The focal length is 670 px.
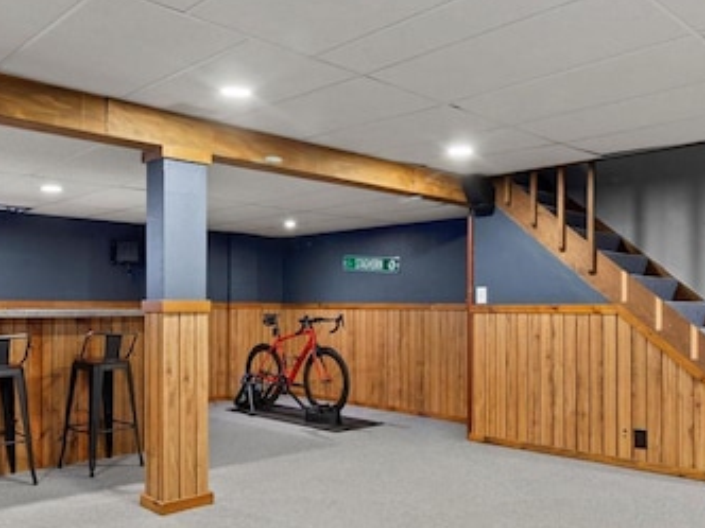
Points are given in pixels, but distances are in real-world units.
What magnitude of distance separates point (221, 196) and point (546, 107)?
3.54m

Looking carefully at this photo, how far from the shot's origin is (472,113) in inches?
160

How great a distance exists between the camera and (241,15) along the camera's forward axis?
2713 mm

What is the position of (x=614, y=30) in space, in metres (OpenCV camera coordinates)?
(1.11, -0.98, 2.84)

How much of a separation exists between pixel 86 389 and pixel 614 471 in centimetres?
402

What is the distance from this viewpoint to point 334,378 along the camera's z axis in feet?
27.6

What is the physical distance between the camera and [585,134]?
14.8ft

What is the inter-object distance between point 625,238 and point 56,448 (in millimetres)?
5052

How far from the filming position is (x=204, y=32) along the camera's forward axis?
2.89 metres

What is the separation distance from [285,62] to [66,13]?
37.7 inches

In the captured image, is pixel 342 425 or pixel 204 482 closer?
pixel 204 482

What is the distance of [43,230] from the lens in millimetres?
7955

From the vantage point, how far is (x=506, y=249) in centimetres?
594

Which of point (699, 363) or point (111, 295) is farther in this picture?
point (111, 295)

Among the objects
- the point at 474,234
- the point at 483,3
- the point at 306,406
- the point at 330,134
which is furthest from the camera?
the point at 306,406

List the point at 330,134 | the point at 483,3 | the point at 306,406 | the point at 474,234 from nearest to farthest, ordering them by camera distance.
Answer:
1. the point at 483,3
2. the point at 330,134
3. the point at 474,234
4. the point at 306,406

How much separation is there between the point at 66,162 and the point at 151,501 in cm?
269

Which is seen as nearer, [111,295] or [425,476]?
[425,476]

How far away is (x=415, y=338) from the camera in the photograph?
7.81 meters

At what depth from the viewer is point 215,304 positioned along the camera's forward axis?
9002 millimetres

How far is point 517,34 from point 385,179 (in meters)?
2.51

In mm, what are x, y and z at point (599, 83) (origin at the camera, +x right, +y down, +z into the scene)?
(1290, -936, 3497)

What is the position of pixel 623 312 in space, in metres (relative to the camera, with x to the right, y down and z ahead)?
(2.09, 0.38, 5.11)
